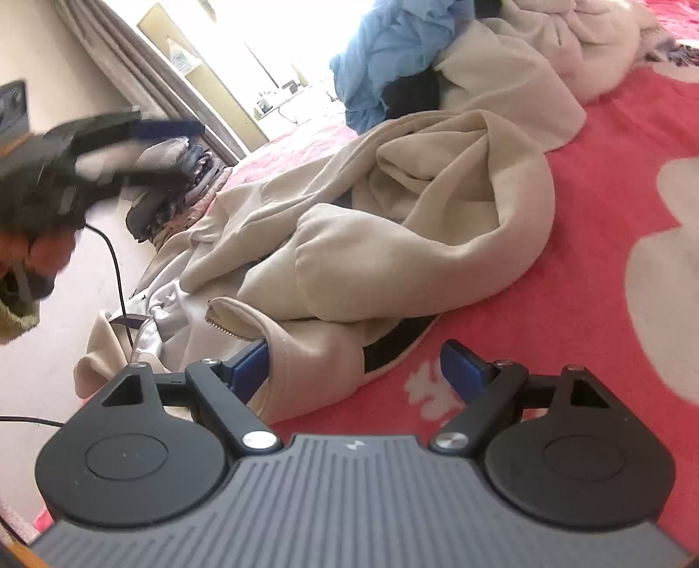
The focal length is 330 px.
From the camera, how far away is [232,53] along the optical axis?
200.5 centimetres

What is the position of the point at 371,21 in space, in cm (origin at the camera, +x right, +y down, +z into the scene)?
(1.9, -27.7, 27.3)

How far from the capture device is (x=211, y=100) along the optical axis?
1.721 metres

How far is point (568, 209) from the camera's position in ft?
0.591

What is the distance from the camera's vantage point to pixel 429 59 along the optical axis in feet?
0.840

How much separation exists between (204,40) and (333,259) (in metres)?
2.578

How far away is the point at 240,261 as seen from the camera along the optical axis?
29.5 centimetres

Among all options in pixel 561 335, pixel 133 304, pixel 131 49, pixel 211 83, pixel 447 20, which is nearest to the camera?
pixel 561 335

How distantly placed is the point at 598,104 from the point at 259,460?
35.6cm

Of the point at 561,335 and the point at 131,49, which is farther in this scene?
the point at 131,49

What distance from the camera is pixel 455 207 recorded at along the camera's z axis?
0.192 m

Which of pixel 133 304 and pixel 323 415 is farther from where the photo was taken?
pixel 133 304

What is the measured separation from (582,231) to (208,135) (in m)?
1.947

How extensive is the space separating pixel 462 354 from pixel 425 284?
1.78 inches

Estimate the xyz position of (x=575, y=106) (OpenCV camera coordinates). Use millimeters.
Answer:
(181, -141, 196)

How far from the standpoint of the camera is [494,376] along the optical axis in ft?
0.314

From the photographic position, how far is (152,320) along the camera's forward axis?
316 millimetres

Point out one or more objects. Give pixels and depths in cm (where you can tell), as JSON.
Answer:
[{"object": "blue garment", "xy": [393, 47], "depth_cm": 27.5}, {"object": "black cable", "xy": [117, 271]}, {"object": "red flowered bed cover", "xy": [589, 244], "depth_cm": 15.7}, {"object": "black hem band", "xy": [393, 344]}, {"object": "crumpled beige jacket", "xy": [393, 227]}]
